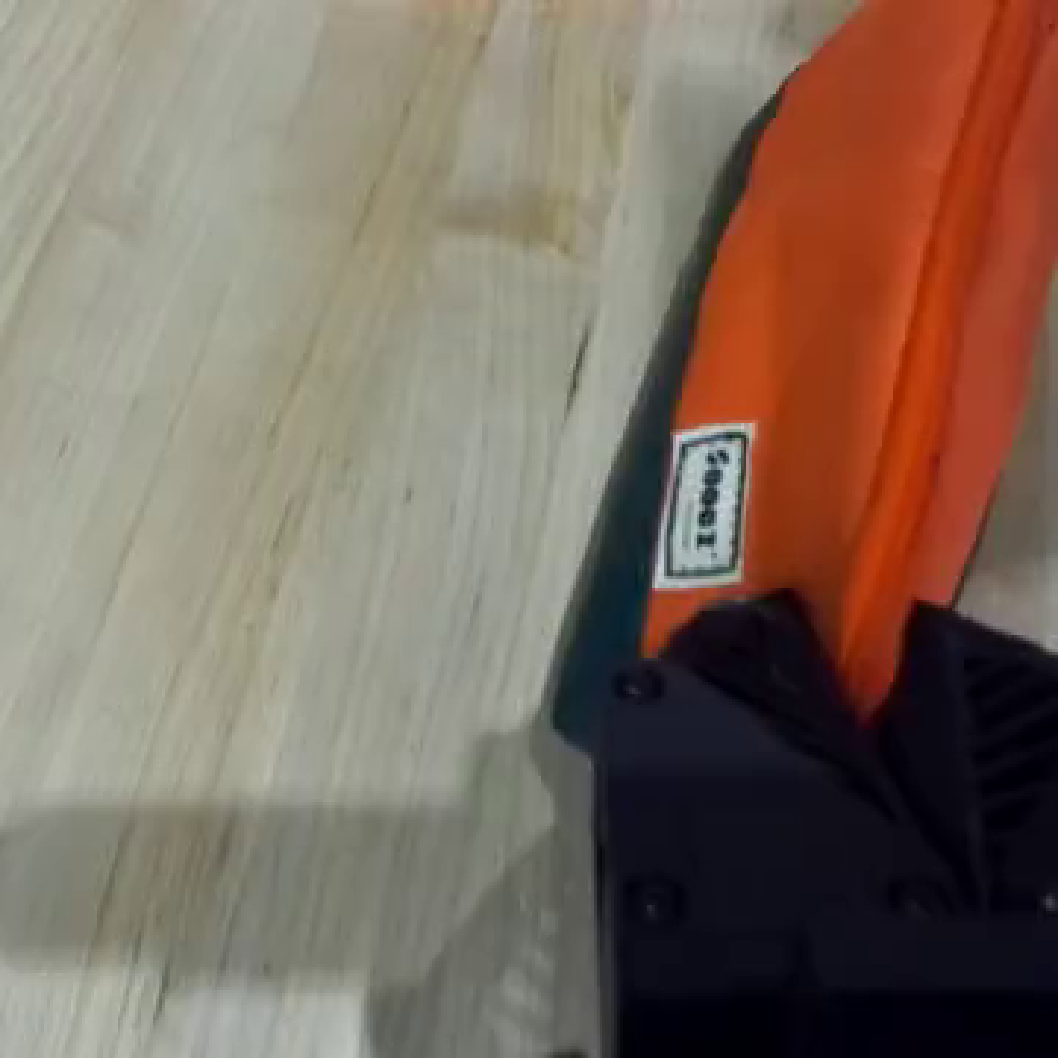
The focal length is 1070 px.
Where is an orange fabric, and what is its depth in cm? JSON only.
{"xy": [871, 307], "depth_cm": 20.0}
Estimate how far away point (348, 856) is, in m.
0.231
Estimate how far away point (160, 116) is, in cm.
28.7
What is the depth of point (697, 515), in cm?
21.3
